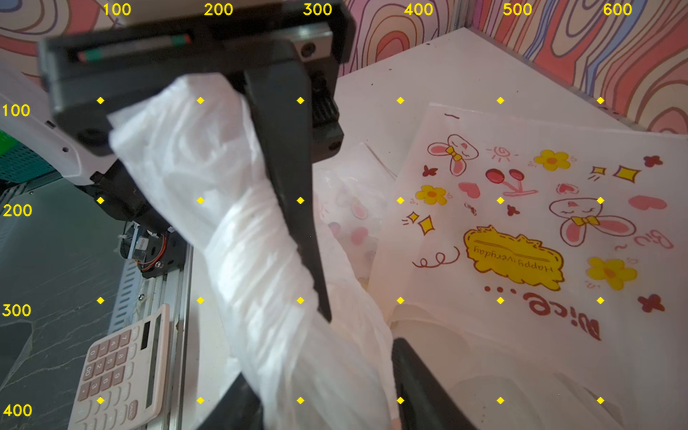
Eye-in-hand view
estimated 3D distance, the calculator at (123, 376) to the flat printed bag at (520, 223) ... 54 cm
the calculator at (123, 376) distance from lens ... 30 cm
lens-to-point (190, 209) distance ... 7 cm
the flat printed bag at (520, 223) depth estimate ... 32 cm
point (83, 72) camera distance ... 7 cm
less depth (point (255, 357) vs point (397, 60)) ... point (255, 357)
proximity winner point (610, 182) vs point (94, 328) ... point (610, 182)
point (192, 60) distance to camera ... 7 cm
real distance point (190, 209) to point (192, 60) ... 4 cm
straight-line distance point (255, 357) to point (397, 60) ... 68 cm
